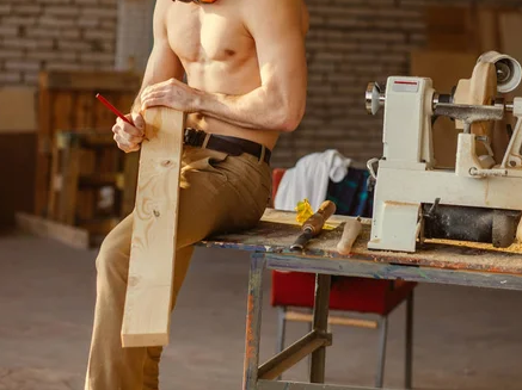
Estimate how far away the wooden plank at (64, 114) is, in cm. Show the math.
Edges: (62, 91), (62, 130)
Real size ≈ 31.2 cm
Size in the image = 130 - 91 = 39 px
Focal length ≈ 1050 px
Depth = focal length * real size / size in the image = 1050 * 31.2 / 39 = 840.0 cm
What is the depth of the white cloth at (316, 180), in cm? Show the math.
Edges: (336, 149), (282, 210)
Real size ≈ 35.9 cm
Size in the image = sqrt((336 - 282)^2 + (210 - 149)^2) = 81 px
Depth = focal length * real size / size in the image = 1050 * 35.9 / 81 = 465.4 cm
